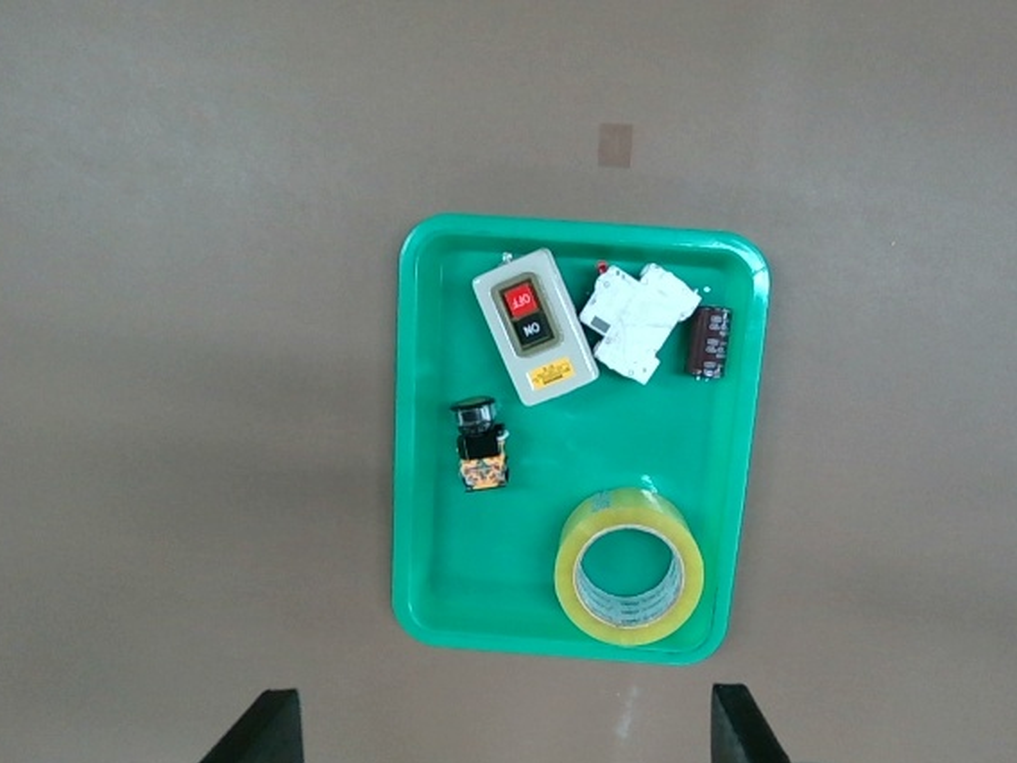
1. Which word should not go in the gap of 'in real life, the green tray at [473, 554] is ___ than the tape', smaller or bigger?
smaller
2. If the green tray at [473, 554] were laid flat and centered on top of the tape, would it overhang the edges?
yes
